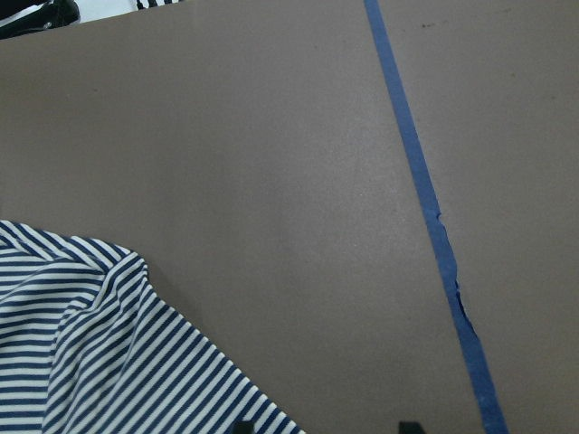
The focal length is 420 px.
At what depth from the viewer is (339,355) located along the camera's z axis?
0.705 ft

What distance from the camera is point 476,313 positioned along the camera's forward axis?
21.5 centimetres

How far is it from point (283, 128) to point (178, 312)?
0.439ft

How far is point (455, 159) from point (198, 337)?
18.2 centimetres

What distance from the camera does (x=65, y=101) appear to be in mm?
314

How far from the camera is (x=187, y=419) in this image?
210 millimetres

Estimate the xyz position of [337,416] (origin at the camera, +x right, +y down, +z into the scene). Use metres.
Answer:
(0.023, 0.098, 0.203)

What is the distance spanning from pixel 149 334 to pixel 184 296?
0.027 metres

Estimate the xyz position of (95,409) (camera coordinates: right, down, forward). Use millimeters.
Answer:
(-100, 99, 214)

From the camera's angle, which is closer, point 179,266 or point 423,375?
point 423,375

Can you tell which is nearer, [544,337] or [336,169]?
[544,337]

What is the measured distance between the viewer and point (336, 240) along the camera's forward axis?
0.791ft

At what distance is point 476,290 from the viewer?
22.0 cm

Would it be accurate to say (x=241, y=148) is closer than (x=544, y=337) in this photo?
No

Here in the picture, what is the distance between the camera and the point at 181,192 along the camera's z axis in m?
0.268

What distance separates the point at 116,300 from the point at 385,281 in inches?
5.96

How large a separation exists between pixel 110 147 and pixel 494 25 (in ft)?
0.922

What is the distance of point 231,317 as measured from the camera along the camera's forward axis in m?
0.231

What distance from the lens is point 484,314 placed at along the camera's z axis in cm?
21.4

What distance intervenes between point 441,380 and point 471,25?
0.240 metres

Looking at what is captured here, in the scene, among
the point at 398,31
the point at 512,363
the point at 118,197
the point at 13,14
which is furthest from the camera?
the point at 13,14

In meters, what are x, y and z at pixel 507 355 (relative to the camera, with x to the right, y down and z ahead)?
(0.106, 0.069, 0.205)

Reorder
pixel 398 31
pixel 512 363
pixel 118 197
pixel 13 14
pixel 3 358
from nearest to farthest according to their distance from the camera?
pixel 512 363 < pixel 3 358 < pixel 118 197 < pixel 398 31 < pixel 13 14
